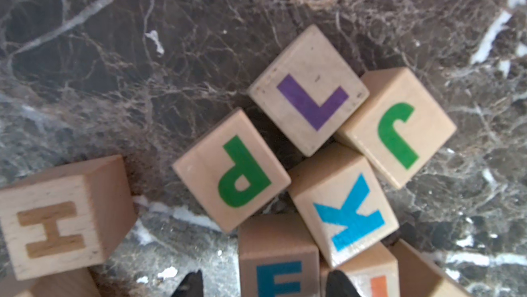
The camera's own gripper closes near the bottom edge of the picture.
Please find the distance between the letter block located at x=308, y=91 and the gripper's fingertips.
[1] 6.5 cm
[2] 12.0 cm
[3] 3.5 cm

[1] 6.5 cm

